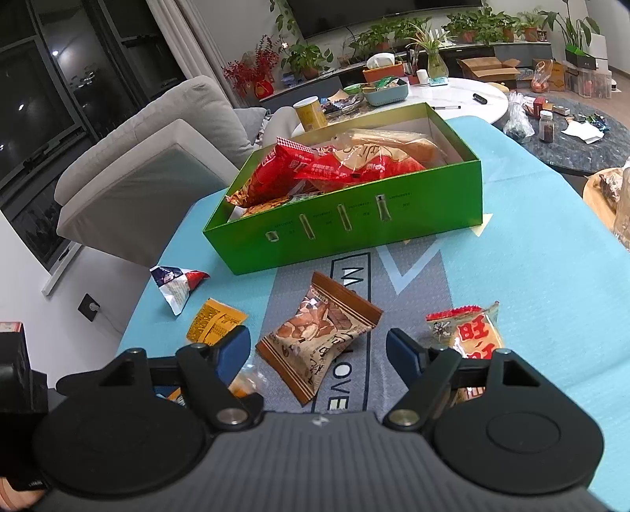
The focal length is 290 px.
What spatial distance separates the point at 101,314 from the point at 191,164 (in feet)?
2.85

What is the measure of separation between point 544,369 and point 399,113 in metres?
0.36

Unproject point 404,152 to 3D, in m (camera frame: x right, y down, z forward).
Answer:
(0.089, -0.114, 0.282)

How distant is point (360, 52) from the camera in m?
1.84

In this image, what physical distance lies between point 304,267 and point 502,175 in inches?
9.99

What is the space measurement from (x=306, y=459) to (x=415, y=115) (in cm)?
41.9

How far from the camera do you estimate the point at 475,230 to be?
0.24 meters

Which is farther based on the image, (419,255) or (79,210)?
(79,210)

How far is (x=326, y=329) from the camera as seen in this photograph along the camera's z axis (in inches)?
8.42

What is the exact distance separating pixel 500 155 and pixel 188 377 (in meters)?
0.40

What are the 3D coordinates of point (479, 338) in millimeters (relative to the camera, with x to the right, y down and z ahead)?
(96, 46, 152)

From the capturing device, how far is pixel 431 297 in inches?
8.45

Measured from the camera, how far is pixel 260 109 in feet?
2.54

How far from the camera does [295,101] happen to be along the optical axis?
6.755 ft

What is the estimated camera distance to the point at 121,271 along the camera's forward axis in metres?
1.07

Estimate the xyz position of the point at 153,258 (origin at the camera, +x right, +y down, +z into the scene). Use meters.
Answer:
(-0.531, -0.010, 0.830)

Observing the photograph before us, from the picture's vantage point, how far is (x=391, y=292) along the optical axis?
0.23m

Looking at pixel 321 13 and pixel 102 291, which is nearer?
pixel 102 291

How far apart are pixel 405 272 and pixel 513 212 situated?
0.426ft

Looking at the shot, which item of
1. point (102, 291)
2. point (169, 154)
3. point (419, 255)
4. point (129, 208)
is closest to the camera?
point (419, 255)

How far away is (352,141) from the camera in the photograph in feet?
1.05

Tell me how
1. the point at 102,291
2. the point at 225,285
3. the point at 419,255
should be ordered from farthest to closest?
the point at 102,291 > the point at 225,285 > the point at 419,255

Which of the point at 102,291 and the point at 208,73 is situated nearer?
the point at 102,291
